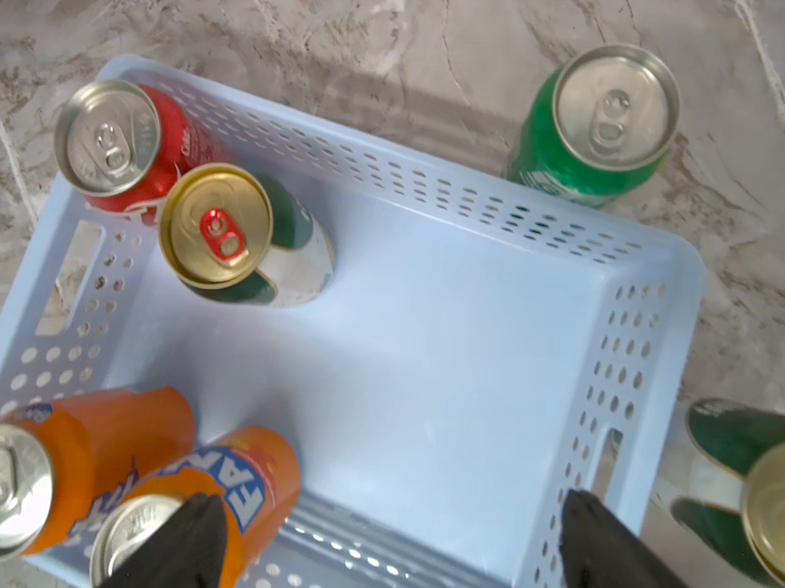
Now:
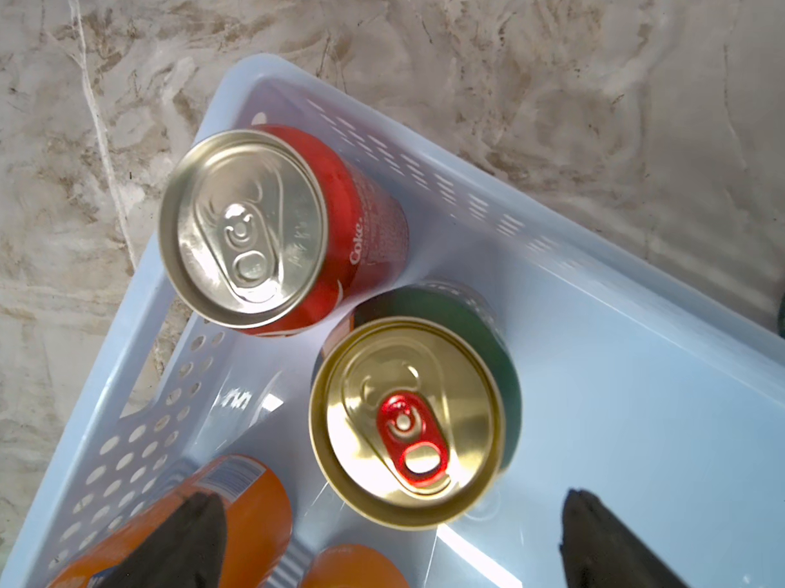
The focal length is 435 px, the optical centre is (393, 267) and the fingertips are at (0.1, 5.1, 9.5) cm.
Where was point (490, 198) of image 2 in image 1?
[292, 124]
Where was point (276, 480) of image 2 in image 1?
[177, 396]
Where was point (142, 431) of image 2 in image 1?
[57, 352]
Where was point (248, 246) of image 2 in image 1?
[112, 147]
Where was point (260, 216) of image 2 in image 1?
[119, 129]
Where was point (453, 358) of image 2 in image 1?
[240, 184]
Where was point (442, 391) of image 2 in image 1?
[236, 203]
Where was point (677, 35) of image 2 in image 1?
[414, 32]
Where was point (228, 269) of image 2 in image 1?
[102, 164]
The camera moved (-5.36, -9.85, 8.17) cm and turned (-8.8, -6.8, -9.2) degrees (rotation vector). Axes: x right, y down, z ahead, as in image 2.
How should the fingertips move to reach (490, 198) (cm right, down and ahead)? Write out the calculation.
Match in image 1: (292, 124)
Lens distortion: small, but non-square pixels can throw off triangulation
Depth ≈ 14.6 cm
Right of the camera = (x − centre x) × depth ÷ focal length = (490 − 393) × 14.6 ÷ 435 = 3.3 cm
Down from the camera = (y − centre y) × depth ÷ focal length = (198 − 267) × 14.6 ÷ 435 = -2.3 cm
From the fingertips = (right, down, depth) − fingertips = (3.3, -2.3, 14.6) − (0.1, 5.1, 9.5) = (3.2, -7.4, 5.1) cm
Between the fingers? no
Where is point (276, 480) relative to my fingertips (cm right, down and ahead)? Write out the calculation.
Match in image 1: (177, 396)
Lens distortion: small
With the camera's turn undone = (177, 396) rotated by (8.8, 6.8, 9.2) degrees = (232, 292)
Parallax in y = 292 − 480 = -188 px
Pixels from centre = 292 − 267 = 25 px
Depth = (focal length × move down − pixels from centre × move ahead) ÷ parallax = (435 × (-9.85) − 25 × 8.17) ÷ (-188) = (-4284.75 − 204.25) ÷ (-188) = -4489 ÷ (-188) = 23.9 cm
Right of the camera ≈ -6.4 cm
Down from the camera ≈ 10.9 cm
From the fingertips = (right, down, depth) − fingertips = (-6.4, 10.9, 23.9) − (0.1, 5.1, 9.5) = (-6.5, 5.8, 14.4) cm
Between the fingers? no
